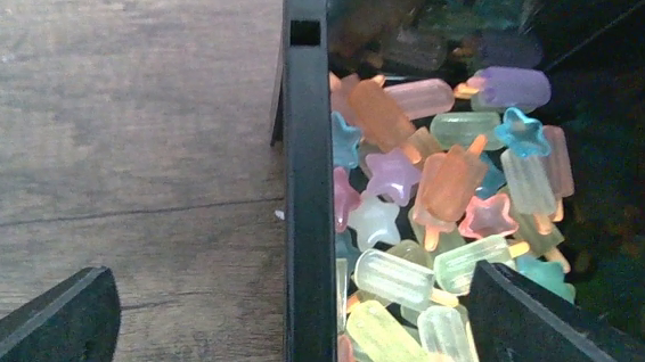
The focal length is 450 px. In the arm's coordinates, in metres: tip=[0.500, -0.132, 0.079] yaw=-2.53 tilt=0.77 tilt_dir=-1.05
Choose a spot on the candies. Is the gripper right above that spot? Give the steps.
Candies: at (435, 194)
Going straight down, the gripper lands at: (294, 291)
Gap right in the picture: about 0.055 m
Gap up in the picture: about 0.032 m
Picture right, in the arm's axes = (cos(yaw), sin(yaw)) = (cos(-2.53), sin(-2.53)) = (-0.819, -0.574)
Picture up, in the arm's axes = (-sin(yaw), cos(yaw)) = (0.574, -0.819)
Move = gap right * picture right + gap up * picture up = 0.055 * (-0.819, -0.574) + 0.032 * (0.574, -0.819) = (-0.027, -0.058) m
Target = tip + move = (0.500, -0.132) + (-0.027, -0.058) = (0.473, -0.190) m
Length of the move = sqrt((-0.027)^2 + (-0.058)^2) = 0.064 m
Lined up (within 0.02 m)? 0.064 >= 0.02, so no
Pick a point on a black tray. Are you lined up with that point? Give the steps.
Black tray: at (308, 228)
Going straight down, the gripper lands at: (294, 291)
Gap right in the picture: about 0.001 m
Gap up in the picture: about 0.012 m
Picture right, in the arm's axes = (cos(yaw), sin(yaw)) = (cos(-2.53), sin(-2.53)) = (-0.819, -0.574)
Picture up, in the arm's axes = (-sin(yaw), cos(yaw)) = (0.574, -0.819)
Move = gap right * picture right + gap up * picture up = 0.001 * (-0.819, -0.574) + 0.012 * (0.574, -0.819) = (0.006, -0.010) m
Target = tip + move = (0.500, -0.132) + (0.006, -0.010) = (0.506, -0.142) m
Length of the move = sqrt(0.006^2 + (-0.010)^2) = 0.012 m
Lined up (within 0.02 m)? 0.012 < 0.02, so yes
